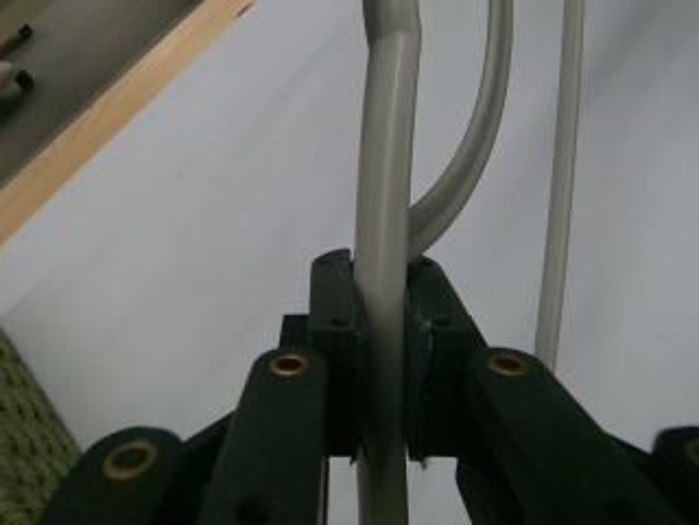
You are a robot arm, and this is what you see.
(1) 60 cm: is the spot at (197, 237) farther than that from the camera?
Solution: No.
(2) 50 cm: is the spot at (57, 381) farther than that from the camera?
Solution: No.
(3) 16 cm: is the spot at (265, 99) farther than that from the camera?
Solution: Yes.
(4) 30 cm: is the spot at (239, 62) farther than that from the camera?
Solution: Yes.
